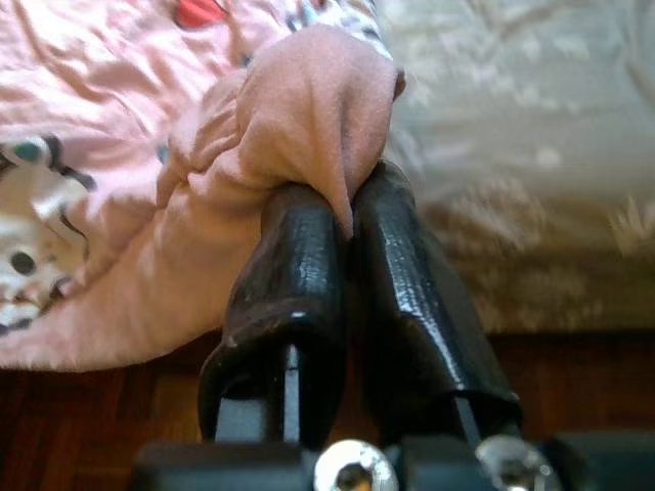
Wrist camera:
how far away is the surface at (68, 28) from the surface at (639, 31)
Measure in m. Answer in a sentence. From the surface at (639, 31) to the surface at (68, 28) it is 0.677 m.
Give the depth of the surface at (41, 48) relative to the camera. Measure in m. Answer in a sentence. Seen from the camera, the surface at (41, 48) lies at a depth of 0.416 m.
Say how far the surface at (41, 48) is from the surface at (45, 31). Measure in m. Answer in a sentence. Measured point to point, the surface at (41, 48) and the surface at (45, 31) are 0.024 m apart.
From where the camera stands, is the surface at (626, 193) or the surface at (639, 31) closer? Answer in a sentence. Between the surface at (626, 193) and the surface at (639, 31), the one that comes first in depth is the surface at (626, 193).
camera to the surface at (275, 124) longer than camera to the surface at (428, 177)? no
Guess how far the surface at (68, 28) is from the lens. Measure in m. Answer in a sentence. From the lens, the surface at (68, 28) is about 0.433 m away.
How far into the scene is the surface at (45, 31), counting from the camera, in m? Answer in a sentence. Relative to the camera, the surface at (45, 31) sits at a depth of 0.425 m.
